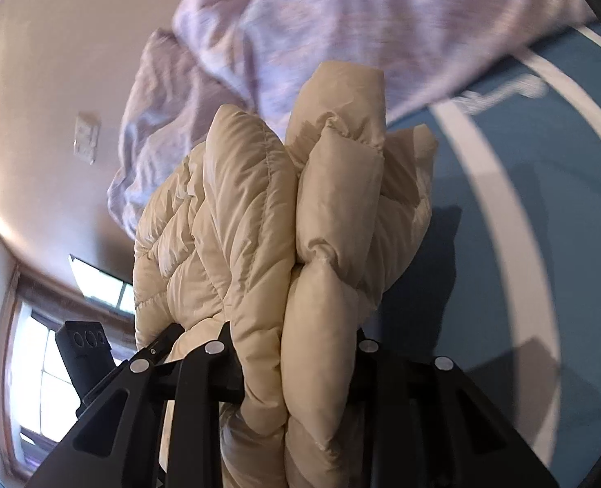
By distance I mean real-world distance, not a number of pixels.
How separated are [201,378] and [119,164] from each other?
75.7 cm

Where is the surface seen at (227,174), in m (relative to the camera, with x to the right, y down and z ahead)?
(-0.026, -0.025, 0.085)

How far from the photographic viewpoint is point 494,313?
11.6 cm

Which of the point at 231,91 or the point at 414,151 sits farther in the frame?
the point at 231,91

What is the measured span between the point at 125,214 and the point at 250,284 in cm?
74.4

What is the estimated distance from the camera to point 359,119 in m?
0.083

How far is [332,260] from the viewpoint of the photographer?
72 millimetres

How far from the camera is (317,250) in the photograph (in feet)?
0.238

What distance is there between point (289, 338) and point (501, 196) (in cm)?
17.3

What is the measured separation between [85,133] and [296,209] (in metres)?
0.761

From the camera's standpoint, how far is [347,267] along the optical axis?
7.5 cm

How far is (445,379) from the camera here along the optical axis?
62 mm

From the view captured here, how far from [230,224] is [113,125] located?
0.658 meters

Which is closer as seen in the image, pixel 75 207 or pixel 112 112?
pixel 112 112

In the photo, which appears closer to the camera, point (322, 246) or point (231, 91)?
point (322, 246)

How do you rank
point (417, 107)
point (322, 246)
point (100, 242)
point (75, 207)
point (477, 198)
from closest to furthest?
1. point (322, 246)
2. point (477, 198)
3. point (417, 107)
4. point (75, 207)
5. point (100, 242)

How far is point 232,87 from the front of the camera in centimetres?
30.4

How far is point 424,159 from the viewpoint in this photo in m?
0.107

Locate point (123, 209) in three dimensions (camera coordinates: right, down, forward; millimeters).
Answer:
(-521, -99, 606)

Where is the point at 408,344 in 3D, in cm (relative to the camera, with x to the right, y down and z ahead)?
(7.6, 7.1, 15.6)

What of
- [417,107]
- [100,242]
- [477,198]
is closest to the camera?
[477,198]

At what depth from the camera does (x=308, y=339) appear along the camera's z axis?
0.066 metres
